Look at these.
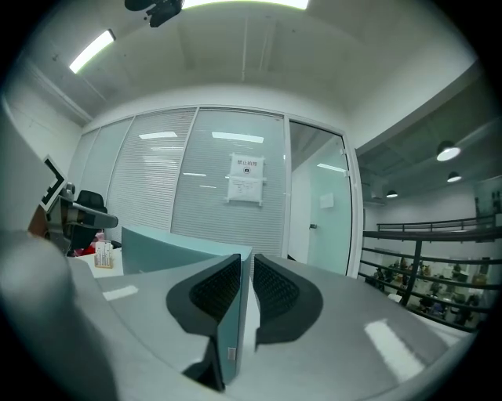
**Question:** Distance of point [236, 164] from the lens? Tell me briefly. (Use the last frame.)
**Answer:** 1115 millimeters, roughly.

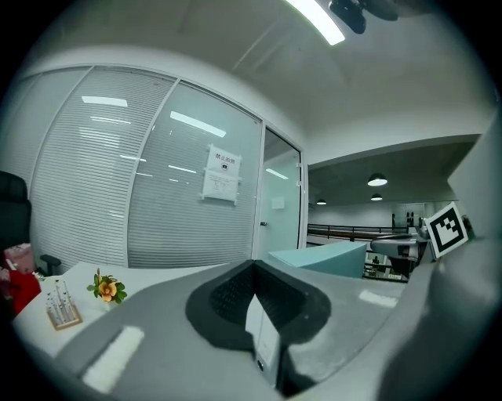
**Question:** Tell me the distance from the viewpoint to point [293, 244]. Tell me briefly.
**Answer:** Around 1745 millimeters.

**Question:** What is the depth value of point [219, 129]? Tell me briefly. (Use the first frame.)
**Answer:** Roughly 1169 millimeters from the viewpoint.

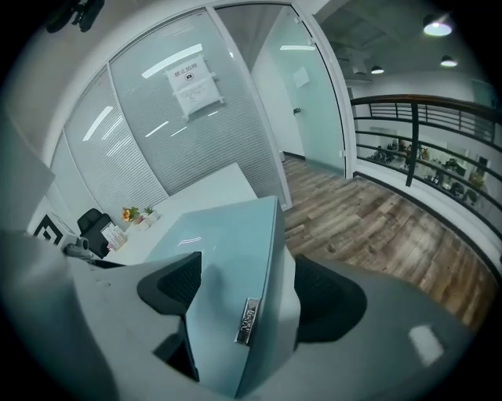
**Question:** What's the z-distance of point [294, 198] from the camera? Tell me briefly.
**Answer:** 1419 millimeters from the camera.

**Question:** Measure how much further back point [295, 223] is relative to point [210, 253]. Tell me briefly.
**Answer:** 1001 millimeters behind.

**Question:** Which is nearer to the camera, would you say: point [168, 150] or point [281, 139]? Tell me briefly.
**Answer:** Closer: point [168, 150]

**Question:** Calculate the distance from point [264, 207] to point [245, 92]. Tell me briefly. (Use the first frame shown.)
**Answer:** The distance is about 1506 millimeters.

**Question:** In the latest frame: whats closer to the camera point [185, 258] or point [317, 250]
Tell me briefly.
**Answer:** Point [185, 258] is closest.

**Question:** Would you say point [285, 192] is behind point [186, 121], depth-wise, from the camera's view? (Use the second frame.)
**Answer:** yes

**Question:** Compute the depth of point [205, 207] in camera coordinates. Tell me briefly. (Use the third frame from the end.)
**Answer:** The depth is 1049 millimeters.

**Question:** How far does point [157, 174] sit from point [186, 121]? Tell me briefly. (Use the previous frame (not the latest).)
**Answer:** Straight line: 522 millimeters.

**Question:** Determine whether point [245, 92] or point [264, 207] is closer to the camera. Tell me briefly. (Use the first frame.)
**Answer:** Point [264, 207] is closer to the camera.

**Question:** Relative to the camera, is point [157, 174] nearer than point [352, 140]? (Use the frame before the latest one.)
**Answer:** yes

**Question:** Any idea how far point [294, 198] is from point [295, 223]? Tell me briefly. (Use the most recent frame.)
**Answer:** Straight line: 400 millimeters.

